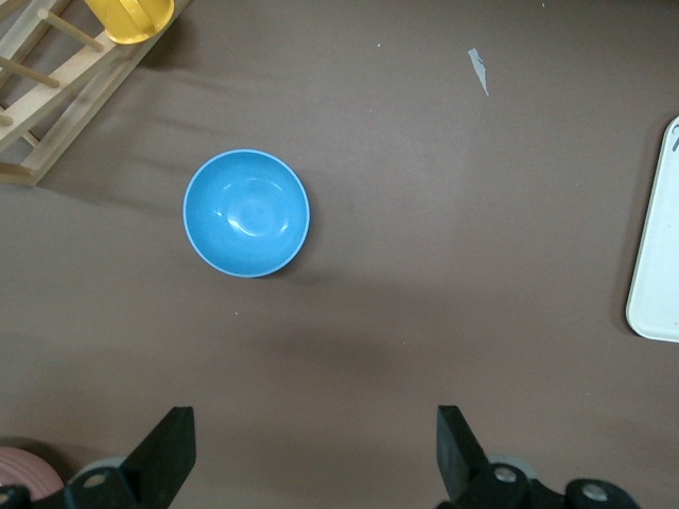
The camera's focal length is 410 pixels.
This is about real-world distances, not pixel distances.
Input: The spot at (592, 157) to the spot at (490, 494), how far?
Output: 48.1 centimetres
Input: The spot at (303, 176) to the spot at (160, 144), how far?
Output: 17.4 centimetres
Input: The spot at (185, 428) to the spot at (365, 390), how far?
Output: 38.8 centimetres
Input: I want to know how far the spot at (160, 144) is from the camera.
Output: 48.2 centimetres
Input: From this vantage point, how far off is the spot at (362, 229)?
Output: 48.6 centimetres
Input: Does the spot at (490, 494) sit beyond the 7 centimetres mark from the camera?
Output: yes
